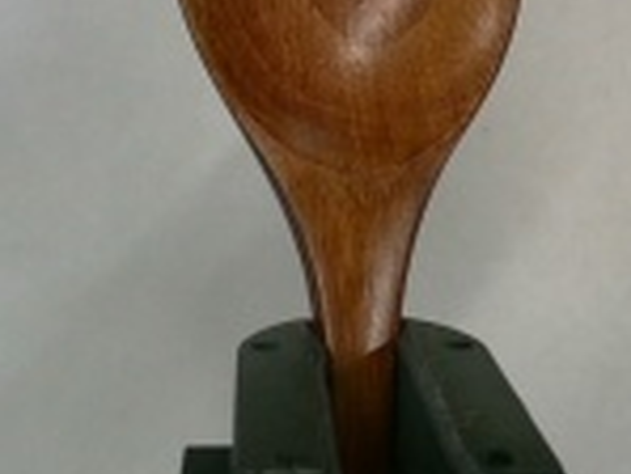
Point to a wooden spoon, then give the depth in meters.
(349,19), 0.085 m

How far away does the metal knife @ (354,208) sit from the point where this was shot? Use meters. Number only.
no metal knife in this image

